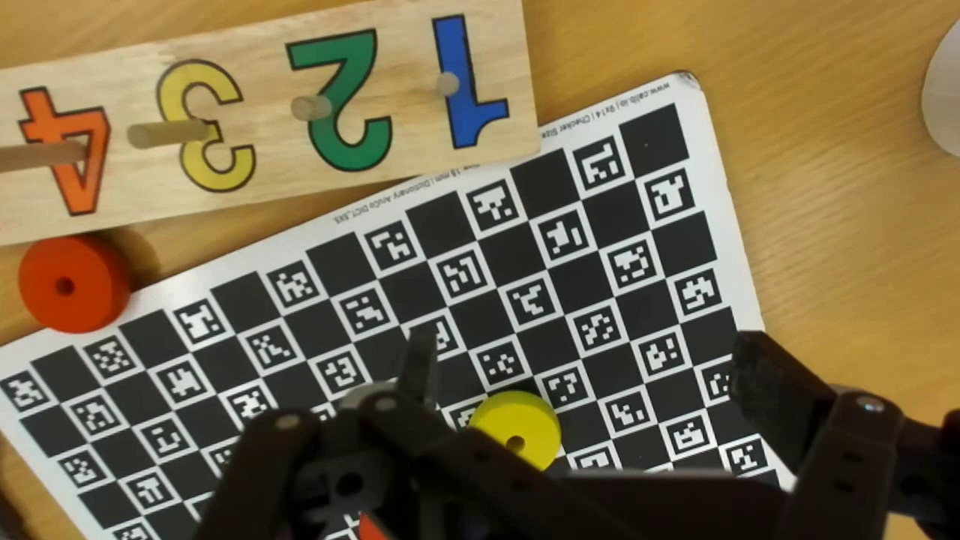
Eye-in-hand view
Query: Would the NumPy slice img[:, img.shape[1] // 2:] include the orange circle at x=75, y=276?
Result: No
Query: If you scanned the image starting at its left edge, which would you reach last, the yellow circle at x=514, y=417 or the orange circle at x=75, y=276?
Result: The yellow circle
